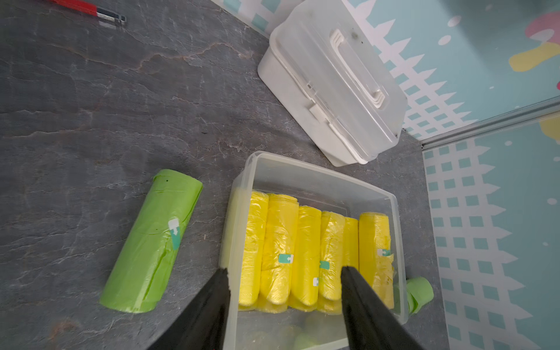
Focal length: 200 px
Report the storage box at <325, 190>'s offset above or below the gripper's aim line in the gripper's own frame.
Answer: 9.8 centimetres down
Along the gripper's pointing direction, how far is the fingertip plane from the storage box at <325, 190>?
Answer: 23.2 centimetres
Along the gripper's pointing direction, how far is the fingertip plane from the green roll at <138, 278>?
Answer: 5.4 centimetres
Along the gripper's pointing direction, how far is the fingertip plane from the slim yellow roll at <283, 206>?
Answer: 16.0 centimetres
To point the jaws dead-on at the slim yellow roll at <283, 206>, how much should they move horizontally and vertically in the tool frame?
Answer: 0.1 centimetres right; 7.7 centimetres down
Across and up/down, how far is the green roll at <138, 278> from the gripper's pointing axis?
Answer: 12.9 centimetres left; 7.3 centimetres down
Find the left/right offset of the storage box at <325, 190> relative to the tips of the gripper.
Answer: 7.6 centimetres right
